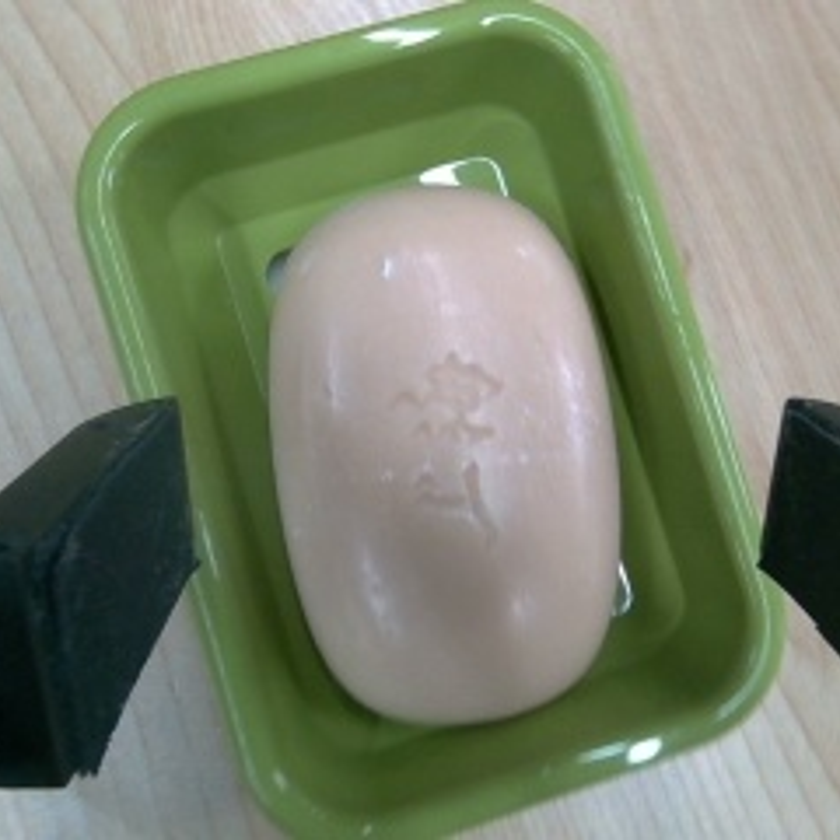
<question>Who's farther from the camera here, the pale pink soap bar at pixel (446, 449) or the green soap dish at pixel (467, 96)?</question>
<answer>green soap dish</answer>
